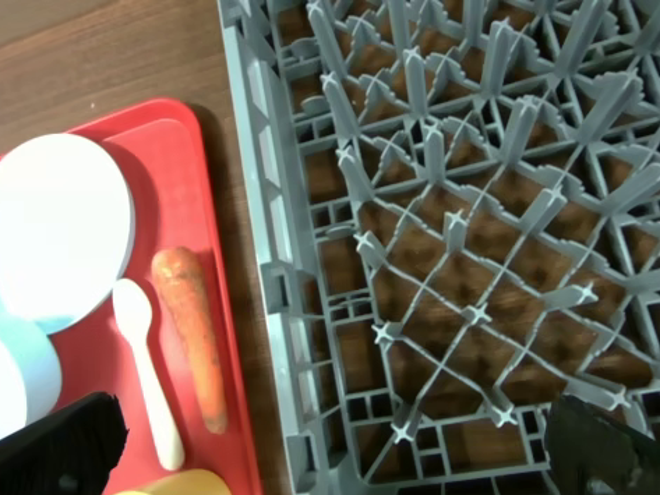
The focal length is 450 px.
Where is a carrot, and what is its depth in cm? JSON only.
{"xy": [176, 267], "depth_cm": 34.4}
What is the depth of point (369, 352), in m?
0.329
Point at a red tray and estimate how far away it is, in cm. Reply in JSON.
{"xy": [148, 134], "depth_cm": 41.4}
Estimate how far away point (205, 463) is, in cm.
34.8
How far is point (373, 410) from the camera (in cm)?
31.4
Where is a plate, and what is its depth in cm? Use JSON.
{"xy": [49, 223], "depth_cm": 42.1}
